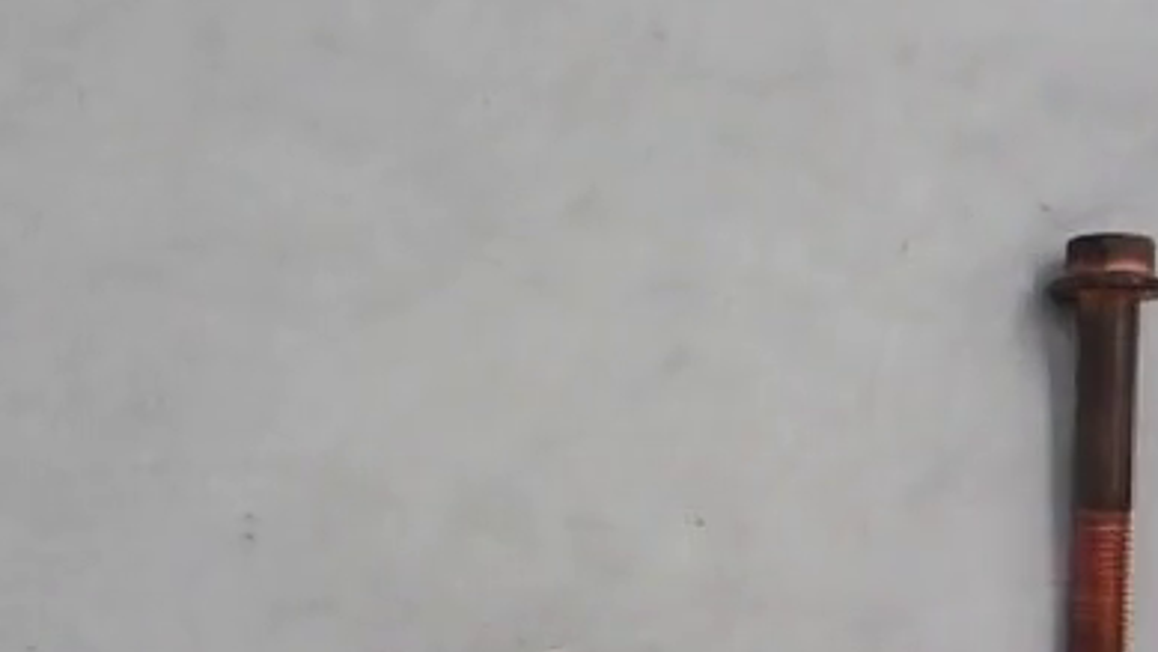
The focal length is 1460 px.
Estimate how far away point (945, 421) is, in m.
0.239
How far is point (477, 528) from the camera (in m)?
0.202
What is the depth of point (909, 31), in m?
0.239
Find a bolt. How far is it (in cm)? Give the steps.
Pixel: (1105, 278)
Endpoints: (1069, 621), (1117, 234)
Size in pixels = √((1117 − 1069)² + (621 − 234)²) = 390 px
Real size ≈ 6.4 cm
Distance = focal length × real size ÷ size in pixels = 1460 × 6.4 ÷ 390 = 24.0 cm
